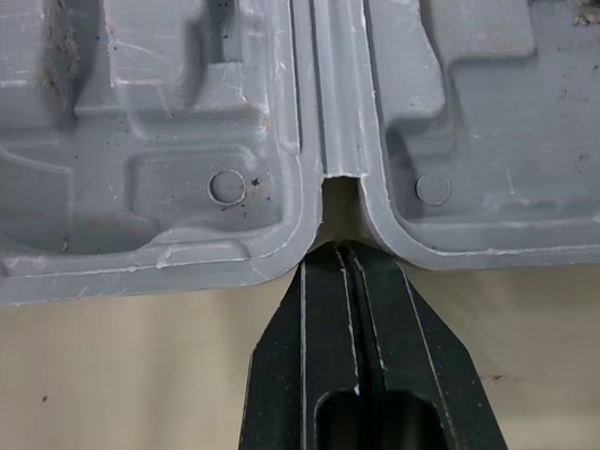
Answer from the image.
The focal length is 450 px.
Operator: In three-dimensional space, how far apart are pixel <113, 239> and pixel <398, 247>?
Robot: 6.5 cm
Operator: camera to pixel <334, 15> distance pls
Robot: 9.0 cm
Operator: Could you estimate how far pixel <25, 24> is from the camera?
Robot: 9.3 cm
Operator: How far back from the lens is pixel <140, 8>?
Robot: 9.6 cm
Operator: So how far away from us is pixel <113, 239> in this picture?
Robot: 10.3 cm
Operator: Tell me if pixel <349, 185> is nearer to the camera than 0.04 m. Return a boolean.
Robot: false
